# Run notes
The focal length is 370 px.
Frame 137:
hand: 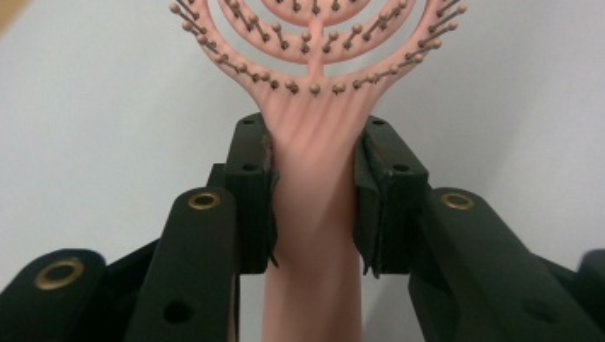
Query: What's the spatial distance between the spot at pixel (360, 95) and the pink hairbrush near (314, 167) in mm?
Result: 21 mm
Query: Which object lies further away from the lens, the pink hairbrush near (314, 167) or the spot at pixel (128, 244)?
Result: the spot at pixel (128, 244)
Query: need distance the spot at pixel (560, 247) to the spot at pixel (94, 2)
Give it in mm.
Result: 276 mm
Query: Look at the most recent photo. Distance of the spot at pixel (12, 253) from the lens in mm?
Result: 178 mm
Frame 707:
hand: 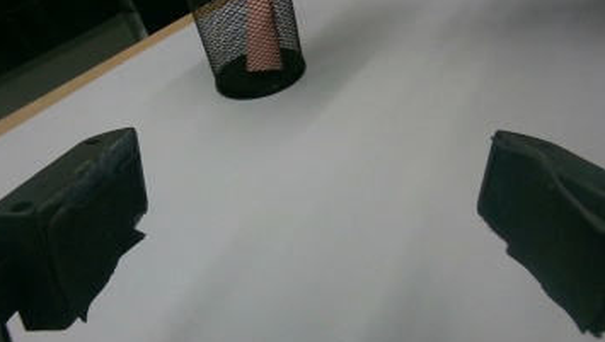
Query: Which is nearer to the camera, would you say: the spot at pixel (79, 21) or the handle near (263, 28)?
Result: the handle near (263, 28)
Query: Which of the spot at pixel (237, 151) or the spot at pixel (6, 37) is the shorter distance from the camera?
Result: the spot at pixel (237, 151)
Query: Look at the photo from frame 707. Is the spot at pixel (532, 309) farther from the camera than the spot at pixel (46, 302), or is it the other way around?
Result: the spot at pixel (532, 309)
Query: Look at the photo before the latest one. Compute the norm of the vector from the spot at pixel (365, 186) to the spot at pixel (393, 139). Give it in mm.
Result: 18 mm
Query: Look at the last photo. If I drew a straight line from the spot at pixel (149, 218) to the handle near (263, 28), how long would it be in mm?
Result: 160 mm
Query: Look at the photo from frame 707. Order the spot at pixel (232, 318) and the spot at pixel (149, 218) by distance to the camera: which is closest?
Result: the spot at pixel (232, 318)
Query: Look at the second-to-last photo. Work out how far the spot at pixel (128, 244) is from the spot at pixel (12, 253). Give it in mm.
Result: 68 mm
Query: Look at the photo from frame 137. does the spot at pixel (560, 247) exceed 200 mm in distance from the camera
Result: no
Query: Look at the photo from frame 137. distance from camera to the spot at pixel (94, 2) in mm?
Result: 228 mm
